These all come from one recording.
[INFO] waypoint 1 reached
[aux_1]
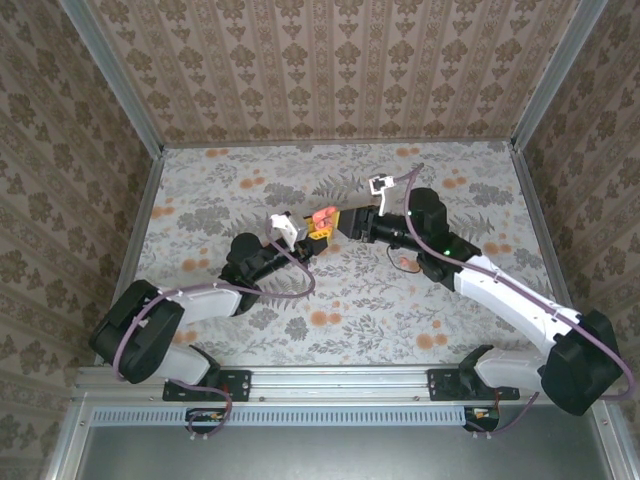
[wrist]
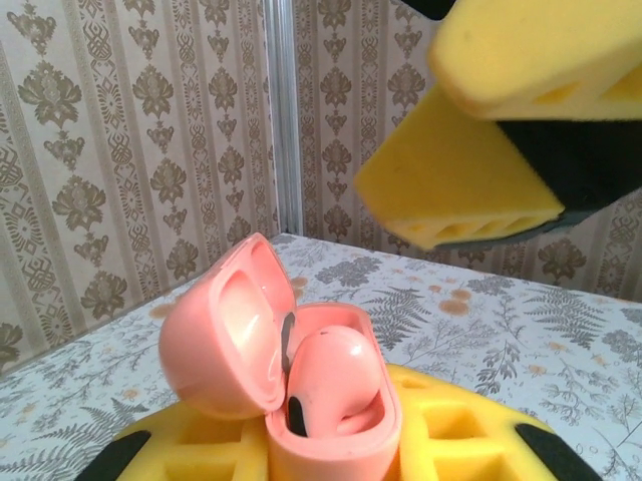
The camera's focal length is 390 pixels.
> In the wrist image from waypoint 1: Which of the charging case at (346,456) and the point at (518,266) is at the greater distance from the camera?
The point at (518,266), I'd say.
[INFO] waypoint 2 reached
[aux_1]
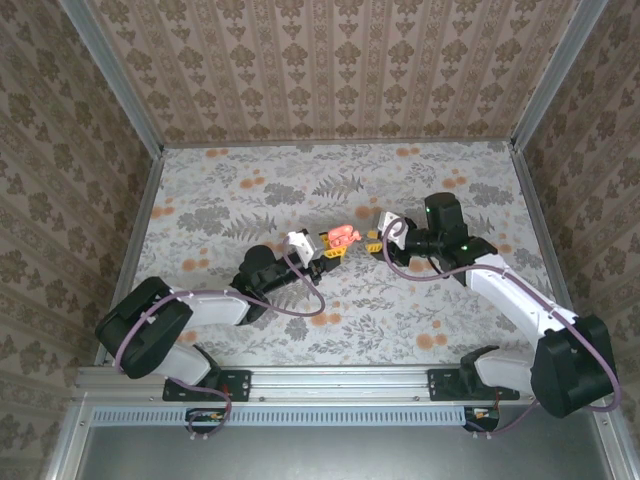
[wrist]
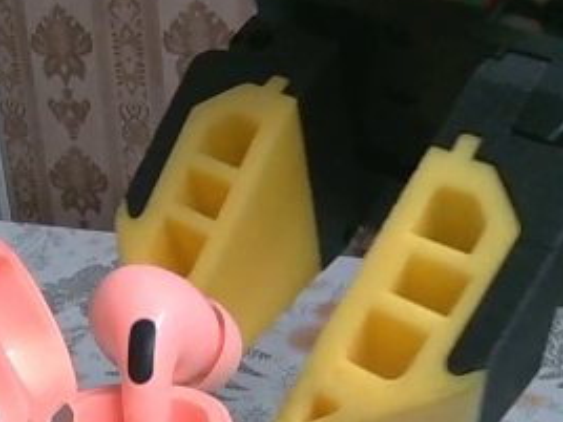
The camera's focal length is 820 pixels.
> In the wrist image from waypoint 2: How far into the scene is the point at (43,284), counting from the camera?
633 mm from the camera.
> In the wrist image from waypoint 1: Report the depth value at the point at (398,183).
Close to 98 mm.
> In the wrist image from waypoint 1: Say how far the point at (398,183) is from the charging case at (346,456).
Somewhere around 66 mm.
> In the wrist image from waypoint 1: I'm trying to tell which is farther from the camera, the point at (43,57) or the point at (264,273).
The more distant is the point at (43,57).
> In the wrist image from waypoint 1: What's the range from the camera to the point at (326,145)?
801 mm from the camera.
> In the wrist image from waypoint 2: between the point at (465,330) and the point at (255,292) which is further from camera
The point at (255,292) lies farther out.
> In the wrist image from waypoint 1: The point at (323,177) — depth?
About 830 mm.
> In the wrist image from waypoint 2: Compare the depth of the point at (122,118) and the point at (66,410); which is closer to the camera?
That's the point at (66,410).
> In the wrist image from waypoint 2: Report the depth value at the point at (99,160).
Close to 789 mm.
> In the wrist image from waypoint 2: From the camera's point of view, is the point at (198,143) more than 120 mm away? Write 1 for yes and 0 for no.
1
